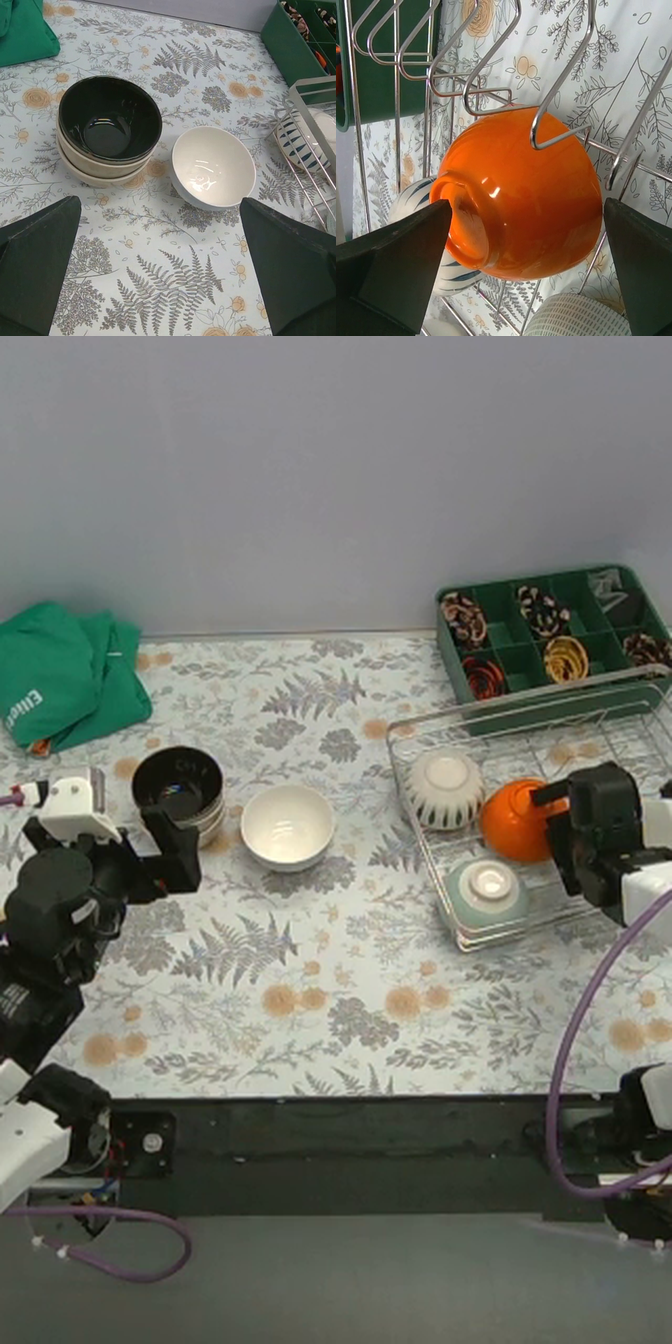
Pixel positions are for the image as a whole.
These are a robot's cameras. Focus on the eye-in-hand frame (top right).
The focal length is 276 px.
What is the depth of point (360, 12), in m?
0.192
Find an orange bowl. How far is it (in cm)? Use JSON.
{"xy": [522, 192], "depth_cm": 12.6}
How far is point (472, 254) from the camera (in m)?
0.144
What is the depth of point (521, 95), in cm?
20.7
